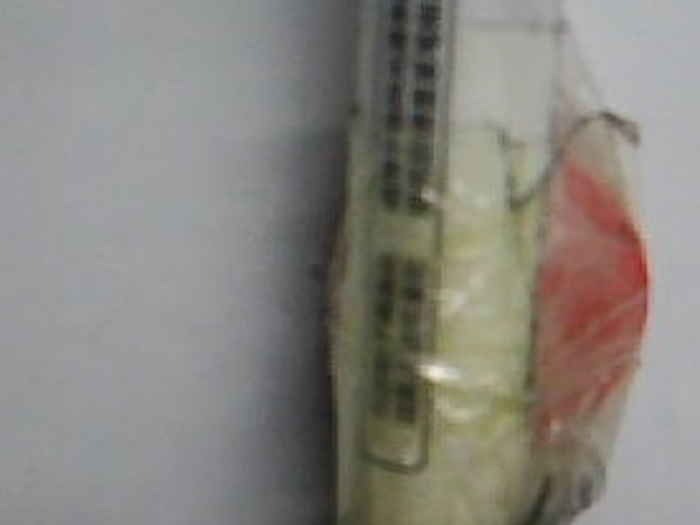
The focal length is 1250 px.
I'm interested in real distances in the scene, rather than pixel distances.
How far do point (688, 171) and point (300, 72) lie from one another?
0.127 feet

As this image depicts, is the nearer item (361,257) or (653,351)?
(361,257)

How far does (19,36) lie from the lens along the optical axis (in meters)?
0.109

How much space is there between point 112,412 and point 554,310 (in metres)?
0.044

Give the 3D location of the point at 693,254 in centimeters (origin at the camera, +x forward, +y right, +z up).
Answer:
(12.2, 3.4, 0.1)

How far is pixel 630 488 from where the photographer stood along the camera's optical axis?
130mm

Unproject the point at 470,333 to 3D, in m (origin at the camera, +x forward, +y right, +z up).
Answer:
(0.096, 0.009, -0.006)

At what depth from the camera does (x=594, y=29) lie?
0.374 ft

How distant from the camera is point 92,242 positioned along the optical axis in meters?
0.115

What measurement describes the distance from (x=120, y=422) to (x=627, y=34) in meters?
0.060

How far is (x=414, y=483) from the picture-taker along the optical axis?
0.100m

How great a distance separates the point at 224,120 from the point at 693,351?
2.07 inches

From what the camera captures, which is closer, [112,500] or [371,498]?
[371,498]

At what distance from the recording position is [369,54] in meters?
0.095

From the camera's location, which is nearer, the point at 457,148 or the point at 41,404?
the point at 457,148

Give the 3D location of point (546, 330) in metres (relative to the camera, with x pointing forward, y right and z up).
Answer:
(0.104, 0.016, -0.006)

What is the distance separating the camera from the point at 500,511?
0.335ft

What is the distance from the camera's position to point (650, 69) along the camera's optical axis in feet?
0.380

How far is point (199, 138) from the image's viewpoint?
0.373 ft
